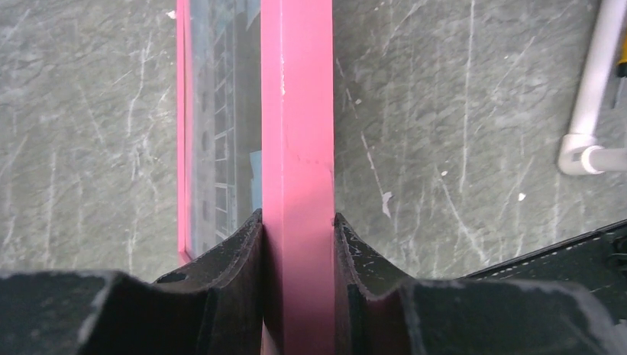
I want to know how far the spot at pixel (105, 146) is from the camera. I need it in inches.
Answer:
approximately 16.1 inches
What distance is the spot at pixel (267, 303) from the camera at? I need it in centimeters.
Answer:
approximately 12.0 centimeters
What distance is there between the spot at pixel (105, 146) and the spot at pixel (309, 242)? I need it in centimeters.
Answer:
approximately 39.8 centimeters
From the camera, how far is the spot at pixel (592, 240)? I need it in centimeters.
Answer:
approximately 42.2 centimeters
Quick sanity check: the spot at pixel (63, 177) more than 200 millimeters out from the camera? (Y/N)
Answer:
Y
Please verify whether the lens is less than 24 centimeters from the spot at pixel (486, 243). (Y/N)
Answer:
N
